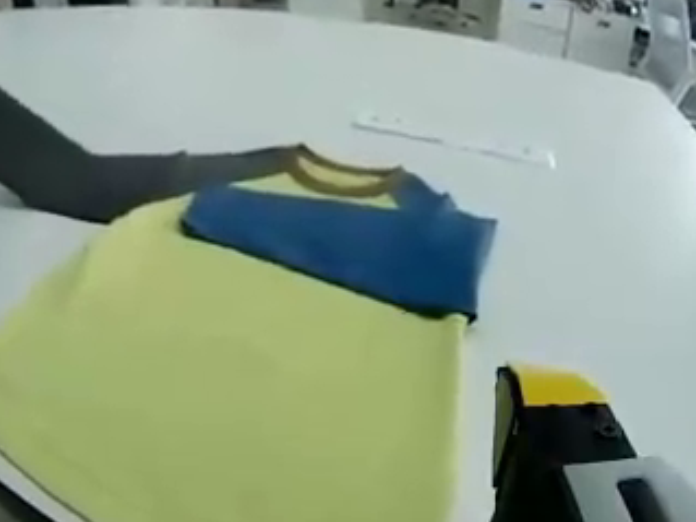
### Which is further off, the point at (345, 250) or the point at (217, 112)?
point at (217, 112)

### From where this photo was taken, how far away is the point at (354, 319), in centimetres? Roughly is fine.
37

### What's the depth of the point at (276, 376) in this frame, in centimetres? Roughly is fine.
32

### Would the point at (522, 464) be more than 5 centimeters from the camera in this shot?
Yes.

### I want the one farther from the camera, the point at (463, 7) or the point at (607, 136).
point at (463, 7)

